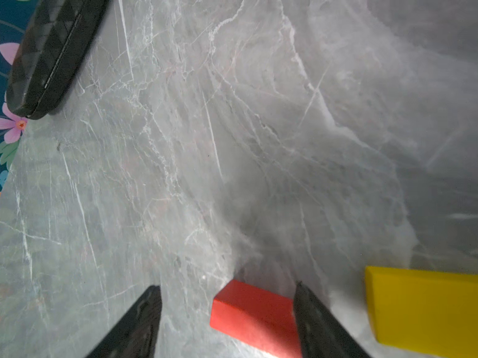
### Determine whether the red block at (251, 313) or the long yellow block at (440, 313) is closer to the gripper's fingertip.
It's the red block that's closer.

